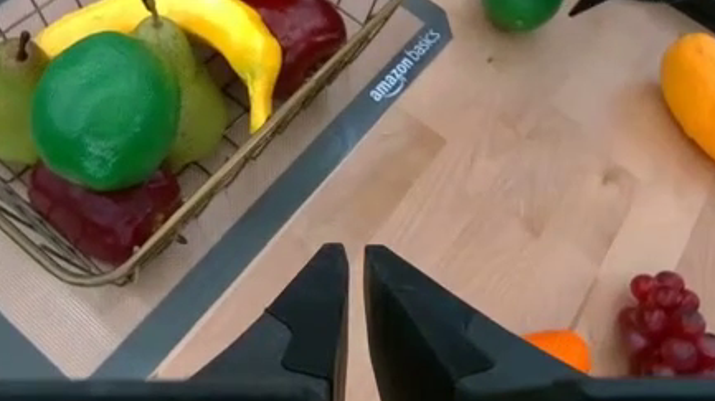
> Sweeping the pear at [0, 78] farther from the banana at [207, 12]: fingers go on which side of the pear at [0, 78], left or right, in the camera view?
Right
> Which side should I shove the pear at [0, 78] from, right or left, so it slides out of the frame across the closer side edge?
Right
